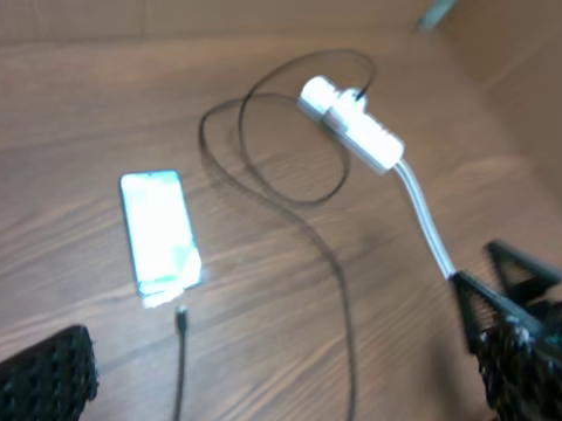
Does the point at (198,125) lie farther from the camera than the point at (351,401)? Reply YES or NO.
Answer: YES
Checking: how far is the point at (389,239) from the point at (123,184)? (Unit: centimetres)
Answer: Somewhere around 40.6 cm.
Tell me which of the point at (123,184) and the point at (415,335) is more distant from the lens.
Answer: It would be the point at (415,335).
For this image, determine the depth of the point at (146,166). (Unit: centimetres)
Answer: The point at (146,166) sits about 51.1 cm away.
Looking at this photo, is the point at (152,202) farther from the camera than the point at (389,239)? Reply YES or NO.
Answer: NO
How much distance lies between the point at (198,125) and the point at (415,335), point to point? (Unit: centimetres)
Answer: Somewhere around 44.6 cm.
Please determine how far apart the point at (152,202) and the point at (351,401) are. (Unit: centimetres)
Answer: They're about 35.8 cm apart.
